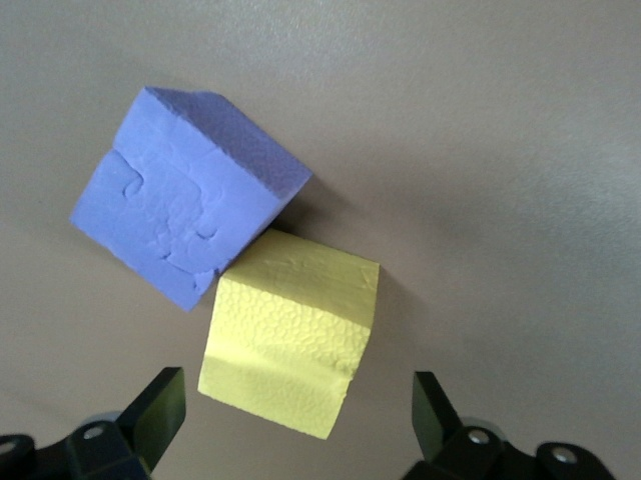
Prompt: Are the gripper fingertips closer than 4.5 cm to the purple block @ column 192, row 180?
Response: No.

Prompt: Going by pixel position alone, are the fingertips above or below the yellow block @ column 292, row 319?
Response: Below.

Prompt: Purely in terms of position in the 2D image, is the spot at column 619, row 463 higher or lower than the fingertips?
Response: Lower.

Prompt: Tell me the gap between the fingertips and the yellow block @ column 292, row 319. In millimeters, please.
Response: 40

